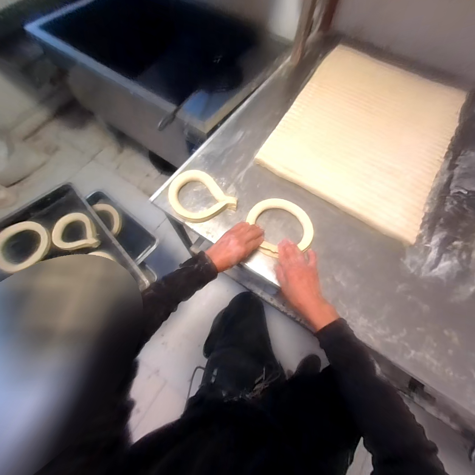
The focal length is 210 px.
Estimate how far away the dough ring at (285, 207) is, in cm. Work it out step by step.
Edges: (245, 222), (311, 222)
Actual size ~ 17.2 cm
Size in pixels = 311 - 245 = 66 px
Depth = focal length * actual size / size in pixels = 210 * 17.2 / 66 = 54.7 cm
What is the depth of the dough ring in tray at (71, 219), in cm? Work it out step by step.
Edges: (51, 234), (96, 234)
Actual size ~ 17.4 cm
Size in pixels = 96 - 51 = 45 px
Depth = focal length * actual size / size in pixels = 210 * 17.4 / 45 = 81.2 cm
